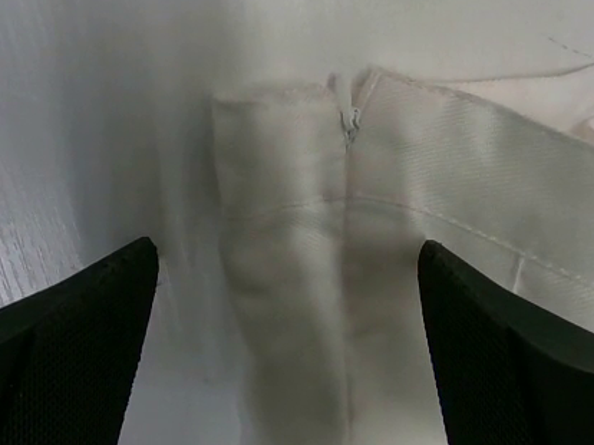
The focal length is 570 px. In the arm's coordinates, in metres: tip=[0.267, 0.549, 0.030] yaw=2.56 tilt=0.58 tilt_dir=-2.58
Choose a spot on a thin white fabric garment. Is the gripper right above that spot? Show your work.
Thin white fabric garment: pixel (584, 217)
Spot straight below the gripper: (279, 236)
Gap right in the image ≈ 0.077 m
Gap up in the image ≈ 0.009 m
Image right, in the arm's axes = (cos(yaw), sin(yaw)) = (cos(2.56), sin(2.56)) = (-0.836, 0.549)
Image up, in the arm's axes = (-sin(yaw), cos(yaw)) = (-0.549, -0.836)
Move = gap right * image right + gap up * image up = 0.077 * (-0.836, 0.549) + 0.009 * (-0.549, -0.836) = (-0.069, 0.035) m
Goal = tip + move = (0.267, 0.549) + (-0.069, 0.035) = (0.198, 0.584) m
Distance to move = sqrt((-0.069)^2 + 0.035^2) = 0.077 m
Lined up (within 0.02 m)? 0.077 >= 0.02, so no
